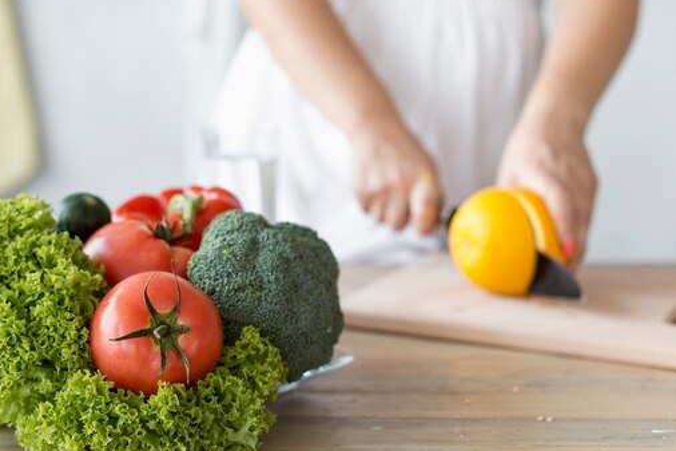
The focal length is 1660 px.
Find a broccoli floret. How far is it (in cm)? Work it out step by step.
Pixel: (271, 285)
Edges: (211, 222), (333, 347)
Apparent size = √((333 − 211)² + (347 − 222)²) = 175 px
True size ≈ 10.7 cm
Distance = focal length × true size / apparent size = 1660 × 10.7 / 175 = 101.5 cm
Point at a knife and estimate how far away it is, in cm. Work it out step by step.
Pixel: (544, 272)
Edges: (441, 212), (581, 297)
Apparent size = √((581 − 441)² + (297 − 212)²) = 164 px
True size ≈ 13.1 cm
Distance = focal length × true size / apparent size = 1660 × 13.1 / 164 = 132.6 cm
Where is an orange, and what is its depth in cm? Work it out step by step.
Pixel: (502, 238)
Edges: (457, 265), (548, 213)
Apparent size = √((548 − 457)² + (265 − 213)²) = 105 px
True size ≈ 8.4 cm
Distance = focal length × true size / apparent size = 1660 × 8.4 / 105 = 132.8 cm
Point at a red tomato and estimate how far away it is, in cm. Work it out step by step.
Pixel: (155, 333)
Edges: (90, 339), (222, 327)
Apparent size = √((222 − 90)² + (339 − 327)²) = 133 px
True size ≈ 7.7 cm
Distance = focal length × true size / apparent size = 1660 × 7.7 / 133 = 96.1 cm
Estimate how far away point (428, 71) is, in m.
1.677
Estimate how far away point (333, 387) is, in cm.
109.6
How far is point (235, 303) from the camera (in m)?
1.008
